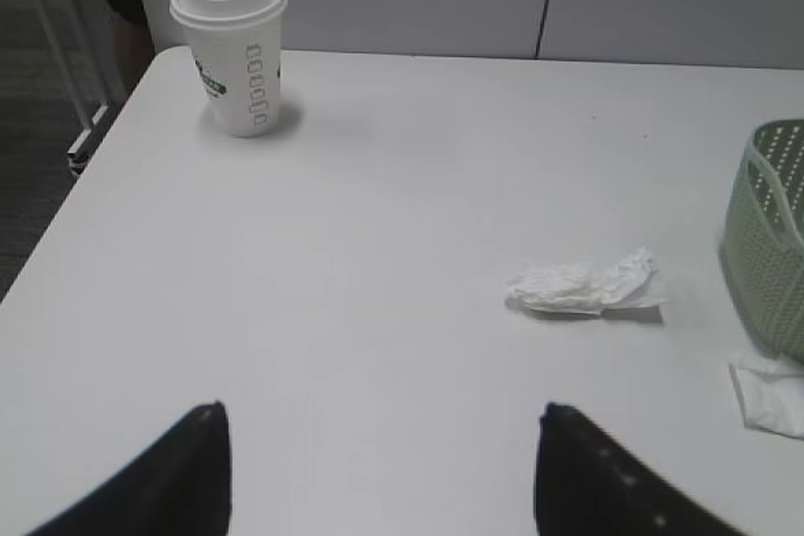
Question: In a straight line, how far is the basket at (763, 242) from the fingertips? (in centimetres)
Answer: About 39.2 centimeters straight-line.

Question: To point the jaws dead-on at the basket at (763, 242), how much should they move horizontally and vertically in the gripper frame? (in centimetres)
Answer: Go 24.1 centimeters to the right and 5.5 centimeters down.

